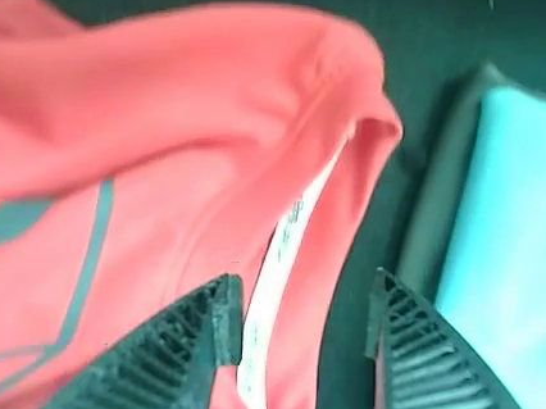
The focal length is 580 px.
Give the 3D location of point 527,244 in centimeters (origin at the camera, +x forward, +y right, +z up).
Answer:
(19.7, 8.5, -1.3)

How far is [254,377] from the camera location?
0.210 metres

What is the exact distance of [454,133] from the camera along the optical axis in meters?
0.221

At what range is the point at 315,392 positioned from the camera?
0.217 meters

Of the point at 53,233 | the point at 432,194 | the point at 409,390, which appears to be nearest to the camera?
the point at 409,390

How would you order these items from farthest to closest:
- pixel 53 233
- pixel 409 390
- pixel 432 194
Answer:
pixel 432 194 → pixel 53 233 → pixel 409 390

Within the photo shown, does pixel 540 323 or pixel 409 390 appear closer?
pixel 409 390

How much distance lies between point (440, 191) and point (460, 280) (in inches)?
1.47

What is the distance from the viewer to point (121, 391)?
3.71 inches

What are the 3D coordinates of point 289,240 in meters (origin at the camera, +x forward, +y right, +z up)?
(0.197, 0.005, -0.012)

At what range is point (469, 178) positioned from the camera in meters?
0.211

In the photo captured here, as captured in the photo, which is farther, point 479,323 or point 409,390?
point 479,323

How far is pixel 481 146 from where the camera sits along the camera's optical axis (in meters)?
0.210

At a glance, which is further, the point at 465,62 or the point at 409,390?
the point at 465,62

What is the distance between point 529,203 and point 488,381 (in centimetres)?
11.8

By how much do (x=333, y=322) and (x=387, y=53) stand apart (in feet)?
0.348

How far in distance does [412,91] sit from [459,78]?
19mm

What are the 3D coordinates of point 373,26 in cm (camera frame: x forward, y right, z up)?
(22.7, 3.9, 7.0)

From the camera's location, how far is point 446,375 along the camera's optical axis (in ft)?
0.319

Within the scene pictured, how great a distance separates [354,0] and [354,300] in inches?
4.57

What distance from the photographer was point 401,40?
0.227m

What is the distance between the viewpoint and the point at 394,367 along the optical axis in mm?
99
